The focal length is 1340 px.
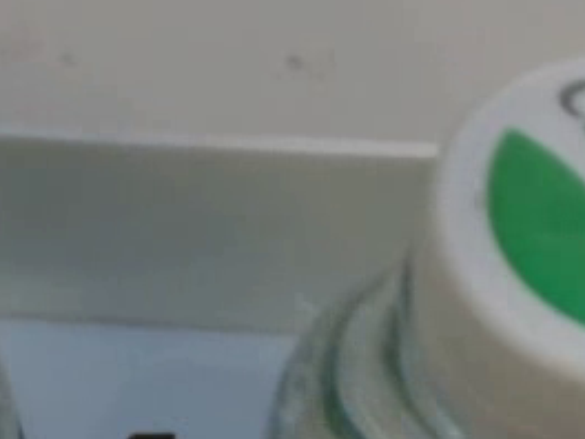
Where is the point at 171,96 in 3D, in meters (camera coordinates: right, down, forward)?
(-0.032, -0.032, 0.351)

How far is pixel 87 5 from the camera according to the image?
0.37 m

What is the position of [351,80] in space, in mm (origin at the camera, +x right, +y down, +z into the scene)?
(15, -37, 354)

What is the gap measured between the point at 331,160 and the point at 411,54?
11.6 centimetres

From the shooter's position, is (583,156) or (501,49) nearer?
(583,156)

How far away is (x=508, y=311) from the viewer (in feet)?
0.35

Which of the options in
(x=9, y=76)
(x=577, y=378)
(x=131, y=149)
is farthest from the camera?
(x=9, y=76)

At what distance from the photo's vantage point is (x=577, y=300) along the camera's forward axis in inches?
4.15

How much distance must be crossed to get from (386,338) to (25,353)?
0.625 feet

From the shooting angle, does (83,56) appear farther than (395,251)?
Yes

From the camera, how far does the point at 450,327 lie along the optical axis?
11.3 centimetres

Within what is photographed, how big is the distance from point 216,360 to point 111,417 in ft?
0.09

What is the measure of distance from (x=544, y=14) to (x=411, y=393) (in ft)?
0.83

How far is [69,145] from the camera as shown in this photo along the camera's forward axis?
0.819 ft

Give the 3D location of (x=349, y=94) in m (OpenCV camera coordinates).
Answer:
(0.015, -0.033, 0.352)

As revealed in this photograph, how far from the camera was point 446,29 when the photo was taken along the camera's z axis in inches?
14.27

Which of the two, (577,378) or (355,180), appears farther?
(355,180)

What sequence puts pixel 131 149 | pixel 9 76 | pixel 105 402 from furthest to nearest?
1. pixel 9 76
2. pixel 105 402
3. pixel 131 149

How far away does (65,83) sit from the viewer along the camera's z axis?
35.3 cm

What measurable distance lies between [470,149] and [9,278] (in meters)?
0.20

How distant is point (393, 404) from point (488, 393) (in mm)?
20

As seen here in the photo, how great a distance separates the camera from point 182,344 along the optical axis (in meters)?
0.31

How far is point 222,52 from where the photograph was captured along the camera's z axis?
1.177 ft
